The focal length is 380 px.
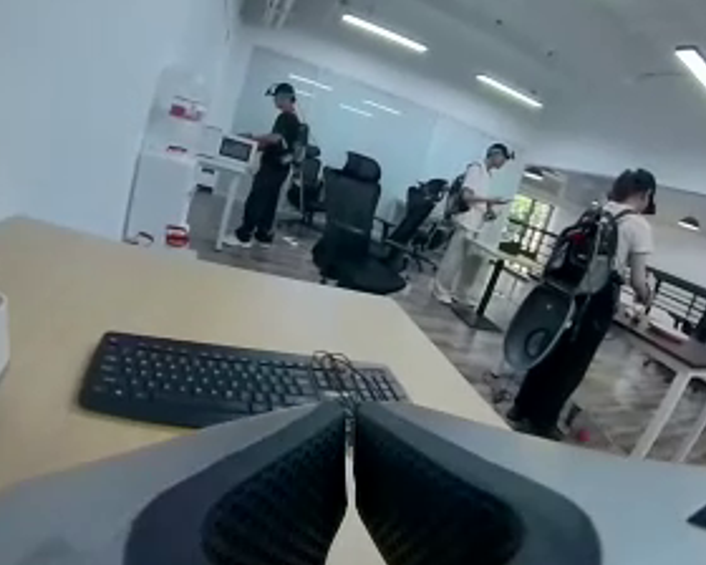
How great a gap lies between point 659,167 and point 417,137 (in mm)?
3204

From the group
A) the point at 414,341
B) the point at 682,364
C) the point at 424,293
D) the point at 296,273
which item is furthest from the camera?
the point at 424,293

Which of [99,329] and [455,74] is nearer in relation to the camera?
[99,329]

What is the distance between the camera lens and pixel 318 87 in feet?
14.542

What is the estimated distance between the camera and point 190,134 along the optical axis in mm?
1716

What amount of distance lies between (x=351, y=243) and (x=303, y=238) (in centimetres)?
208.6

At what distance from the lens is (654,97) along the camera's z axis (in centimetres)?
386.2

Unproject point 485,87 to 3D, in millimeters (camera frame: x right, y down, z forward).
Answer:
(1891, -2690, 4731)

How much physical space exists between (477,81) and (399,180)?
1790 millimetres

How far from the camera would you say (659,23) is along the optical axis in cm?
273.0

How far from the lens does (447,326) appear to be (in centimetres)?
318.9

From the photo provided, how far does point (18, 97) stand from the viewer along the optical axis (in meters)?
0.568

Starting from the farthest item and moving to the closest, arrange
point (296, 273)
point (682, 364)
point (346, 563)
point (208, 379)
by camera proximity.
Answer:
point (296, 273) → point (682, 364) → point (208, 379) → point (346, 563)

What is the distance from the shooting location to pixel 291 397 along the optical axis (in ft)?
1.606

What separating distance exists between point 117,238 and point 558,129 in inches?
225.86

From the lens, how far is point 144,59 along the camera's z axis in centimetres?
127.8

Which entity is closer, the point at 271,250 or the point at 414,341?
the point at 414,341

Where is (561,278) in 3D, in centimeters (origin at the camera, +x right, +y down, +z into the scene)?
(103.4, 0.4, 178.1)

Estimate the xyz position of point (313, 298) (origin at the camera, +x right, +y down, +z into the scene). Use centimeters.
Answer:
(-9.1, 3.9, 88.9)

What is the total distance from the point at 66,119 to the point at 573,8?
4727 mm

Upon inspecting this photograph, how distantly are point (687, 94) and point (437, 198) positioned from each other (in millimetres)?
4008

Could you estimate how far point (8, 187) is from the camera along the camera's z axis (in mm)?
641

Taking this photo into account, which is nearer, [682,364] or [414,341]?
[414,341]
